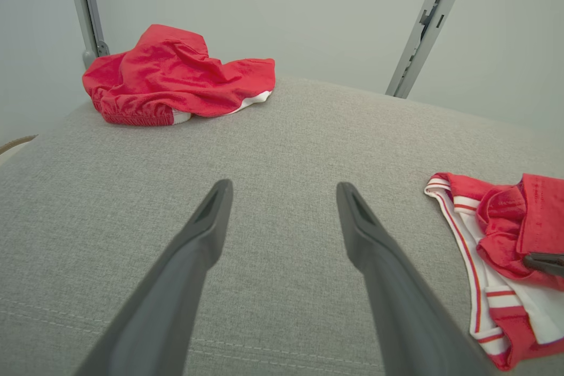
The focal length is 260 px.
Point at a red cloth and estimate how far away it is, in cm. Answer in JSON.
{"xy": [156, 79], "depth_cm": 31.2}
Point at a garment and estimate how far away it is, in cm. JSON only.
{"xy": [533, 320], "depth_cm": 18.8}
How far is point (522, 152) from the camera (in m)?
0.399
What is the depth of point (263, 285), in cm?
20.0
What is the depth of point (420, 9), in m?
0.721
